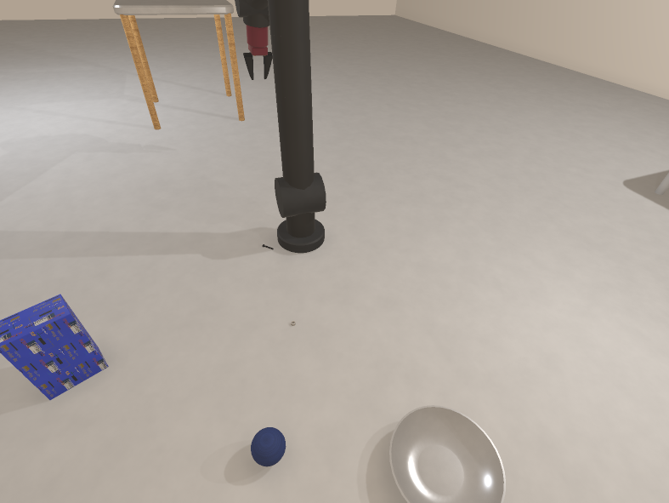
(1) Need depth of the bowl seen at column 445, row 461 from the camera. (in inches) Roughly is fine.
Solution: approximately 23 inches
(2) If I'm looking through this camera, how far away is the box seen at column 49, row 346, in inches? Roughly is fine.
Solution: approximately 23 inches
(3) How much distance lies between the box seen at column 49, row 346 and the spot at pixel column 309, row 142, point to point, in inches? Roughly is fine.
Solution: approximately 25 inches
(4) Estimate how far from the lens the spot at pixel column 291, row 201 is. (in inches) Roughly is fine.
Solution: approximately 34 inches
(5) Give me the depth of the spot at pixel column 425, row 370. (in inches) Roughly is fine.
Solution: approximately 28 inches
